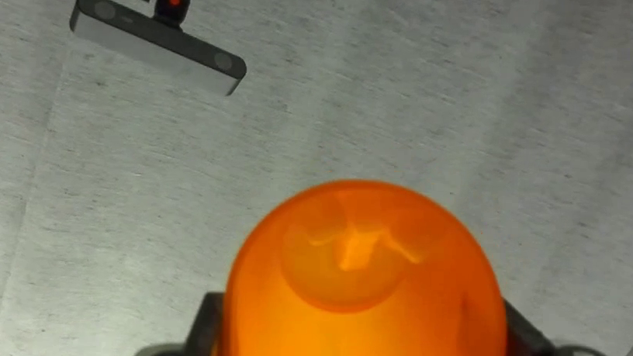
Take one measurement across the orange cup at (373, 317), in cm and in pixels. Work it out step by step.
Physical span ≈ 7.1 cm
Edge pixels: (226, 287), (506, 345)
Span in the image = √((506 − 226)² + (345 − 287)²) = 286 px
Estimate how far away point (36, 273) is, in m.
1.113
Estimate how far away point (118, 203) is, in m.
1.076
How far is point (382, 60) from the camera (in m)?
1.024
